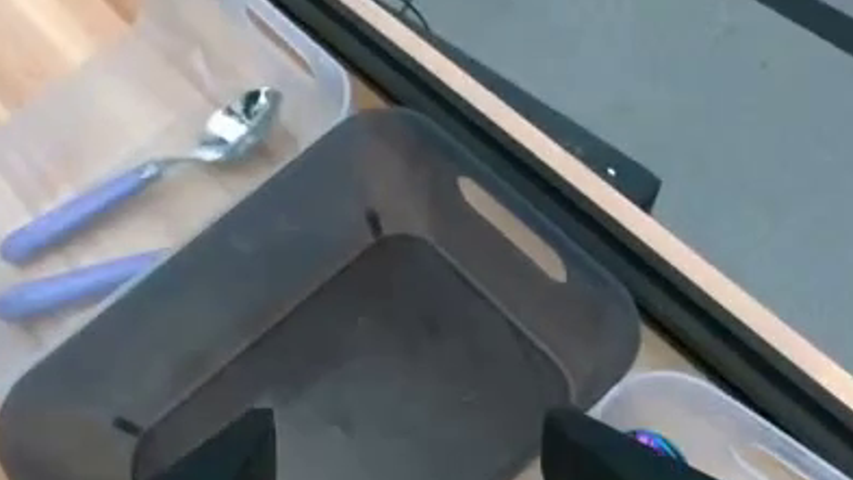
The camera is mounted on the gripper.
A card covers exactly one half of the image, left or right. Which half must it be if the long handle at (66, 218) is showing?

Right

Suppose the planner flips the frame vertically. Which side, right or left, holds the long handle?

Left

